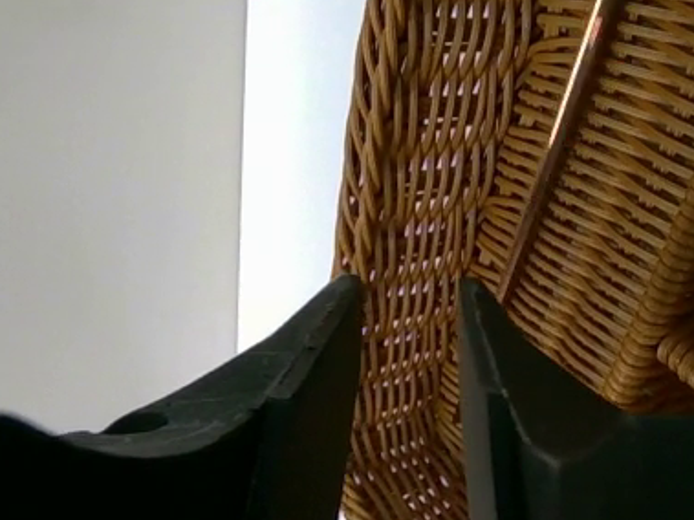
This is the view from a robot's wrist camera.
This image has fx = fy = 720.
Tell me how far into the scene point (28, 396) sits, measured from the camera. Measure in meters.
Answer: From the lens, point (28, 396) is about 0.592 m away.
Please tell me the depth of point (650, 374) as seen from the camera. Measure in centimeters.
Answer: From the viewpoint of this photo, point (650, 374) is 14.9 cm away.
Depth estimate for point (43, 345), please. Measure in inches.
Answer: Relative to the camera, point (43, 345) sits at a depth of 22.5 in.
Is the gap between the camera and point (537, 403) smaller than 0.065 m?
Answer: Nope.
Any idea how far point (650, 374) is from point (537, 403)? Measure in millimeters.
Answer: The straight-line distance between point (650, 374) and point (537, 403) is 79 mm.
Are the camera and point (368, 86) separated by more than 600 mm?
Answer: Nope.
